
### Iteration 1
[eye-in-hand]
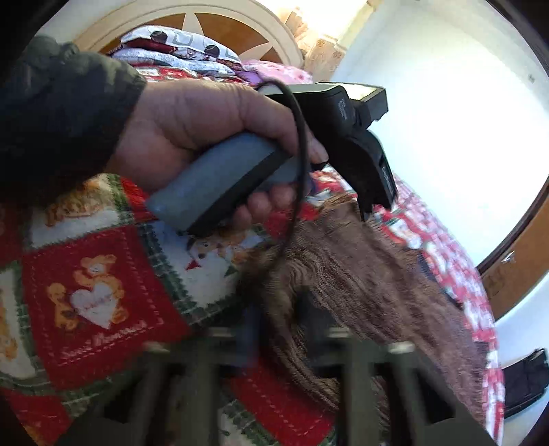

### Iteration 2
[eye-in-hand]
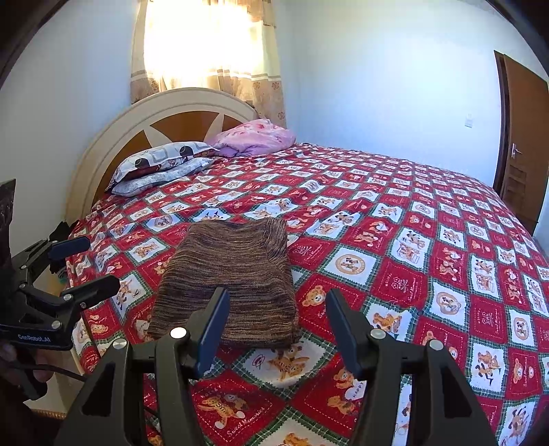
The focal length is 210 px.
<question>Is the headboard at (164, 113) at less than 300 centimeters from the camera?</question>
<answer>yep</answer>
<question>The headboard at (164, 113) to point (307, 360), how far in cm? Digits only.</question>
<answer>145.7</answer>
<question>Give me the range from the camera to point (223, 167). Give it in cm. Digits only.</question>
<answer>102.9</answer>
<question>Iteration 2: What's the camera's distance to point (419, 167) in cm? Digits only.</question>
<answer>103.4</answer>
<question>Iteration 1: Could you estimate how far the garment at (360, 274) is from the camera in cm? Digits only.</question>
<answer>16.6</answer>
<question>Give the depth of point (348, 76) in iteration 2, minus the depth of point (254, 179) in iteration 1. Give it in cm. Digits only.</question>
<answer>164.5</answer>
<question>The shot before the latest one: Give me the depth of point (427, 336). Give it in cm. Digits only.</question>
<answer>15.2</answer>
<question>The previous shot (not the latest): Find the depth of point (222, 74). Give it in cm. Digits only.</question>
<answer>65.0</answer>
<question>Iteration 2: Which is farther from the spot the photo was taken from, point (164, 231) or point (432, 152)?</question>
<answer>point (432, 152)</answer>
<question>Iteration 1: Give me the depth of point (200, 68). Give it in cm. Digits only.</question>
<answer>57.9</answer>
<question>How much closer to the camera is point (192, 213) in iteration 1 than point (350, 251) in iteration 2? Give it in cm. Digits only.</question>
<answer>26.9</answer>
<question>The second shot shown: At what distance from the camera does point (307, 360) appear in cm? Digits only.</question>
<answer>20.9</answer>
